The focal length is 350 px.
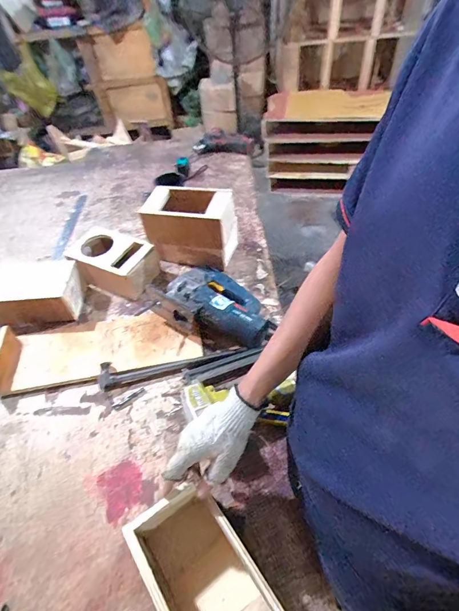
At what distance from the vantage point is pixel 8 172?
1.260 metres

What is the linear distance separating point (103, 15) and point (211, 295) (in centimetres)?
170.2

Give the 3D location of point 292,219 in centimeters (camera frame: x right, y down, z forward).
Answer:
(36.2, -49.7, 205.0)

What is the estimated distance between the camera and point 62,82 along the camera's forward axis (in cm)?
208.5

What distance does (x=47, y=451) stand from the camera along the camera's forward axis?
630 mm

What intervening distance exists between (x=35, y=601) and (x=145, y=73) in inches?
103.46

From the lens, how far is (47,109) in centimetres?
227.7

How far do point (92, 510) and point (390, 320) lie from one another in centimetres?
54.8

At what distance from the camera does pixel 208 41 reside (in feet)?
5.425

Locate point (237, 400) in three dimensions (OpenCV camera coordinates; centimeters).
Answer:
(1.1, 12.6, 46.6)

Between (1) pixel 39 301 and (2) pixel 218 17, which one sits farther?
(2) pixel 218 17

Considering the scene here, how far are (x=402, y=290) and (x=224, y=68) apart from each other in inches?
92.07

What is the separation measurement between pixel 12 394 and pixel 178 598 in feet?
1.565

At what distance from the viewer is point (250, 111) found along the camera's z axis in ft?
7.284

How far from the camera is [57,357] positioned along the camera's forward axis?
73.8cm

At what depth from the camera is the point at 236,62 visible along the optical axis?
6.309 feet

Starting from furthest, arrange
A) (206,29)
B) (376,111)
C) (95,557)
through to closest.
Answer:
(376,111) → (206,29) → (95,557)

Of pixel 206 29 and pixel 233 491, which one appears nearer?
pixel 233 491

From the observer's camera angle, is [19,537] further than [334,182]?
No

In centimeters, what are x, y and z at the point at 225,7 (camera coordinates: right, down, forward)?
(-2.0, -139.3, 165.5)

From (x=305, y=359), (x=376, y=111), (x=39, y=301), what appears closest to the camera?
(x=305, y=359)

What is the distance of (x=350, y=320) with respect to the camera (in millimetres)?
354

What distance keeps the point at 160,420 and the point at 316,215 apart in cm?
166.4
